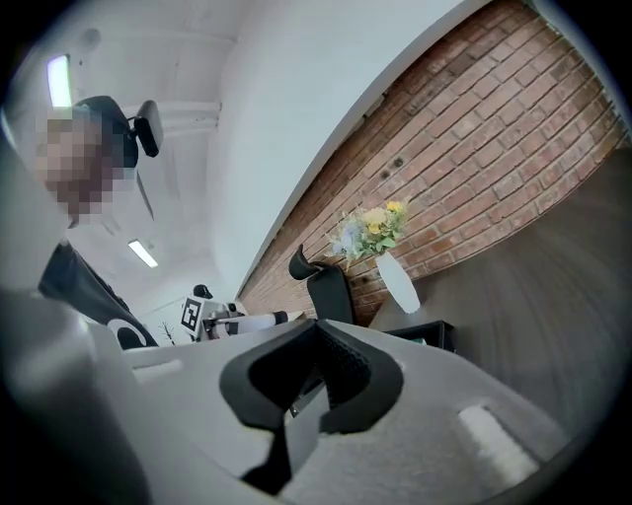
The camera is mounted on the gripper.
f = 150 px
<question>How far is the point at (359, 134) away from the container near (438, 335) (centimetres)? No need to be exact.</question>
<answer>71</answer>
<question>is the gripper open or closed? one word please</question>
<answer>open</answer>
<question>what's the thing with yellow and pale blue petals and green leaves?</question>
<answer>a bunch of flowers</answer>
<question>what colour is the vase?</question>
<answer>white</answer>
